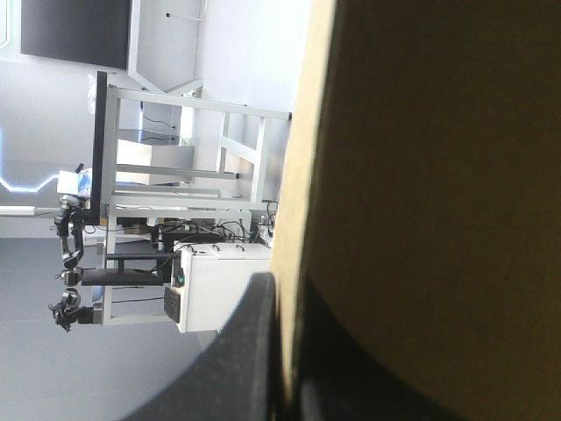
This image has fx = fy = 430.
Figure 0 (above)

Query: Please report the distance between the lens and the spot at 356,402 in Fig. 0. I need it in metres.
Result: 0.06
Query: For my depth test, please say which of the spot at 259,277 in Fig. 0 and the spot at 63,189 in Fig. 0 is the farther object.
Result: spot at 63,189 in Fig. 0
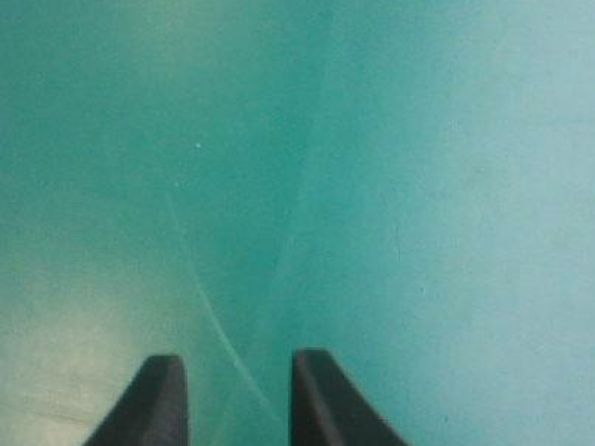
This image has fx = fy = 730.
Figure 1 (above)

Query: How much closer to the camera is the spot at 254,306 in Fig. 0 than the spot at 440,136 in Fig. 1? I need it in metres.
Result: 0.15
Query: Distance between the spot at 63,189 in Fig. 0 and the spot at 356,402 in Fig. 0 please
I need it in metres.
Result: 2.89
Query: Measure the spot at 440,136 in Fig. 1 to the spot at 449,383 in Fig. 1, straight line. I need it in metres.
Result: 0.08
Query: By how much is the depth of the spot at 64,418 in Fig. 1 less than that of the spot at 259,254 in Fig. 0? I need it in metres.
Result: 2.53
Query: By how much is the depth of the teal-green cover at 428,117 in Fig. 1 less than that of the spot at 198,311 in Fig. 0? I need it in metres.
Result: 2.32
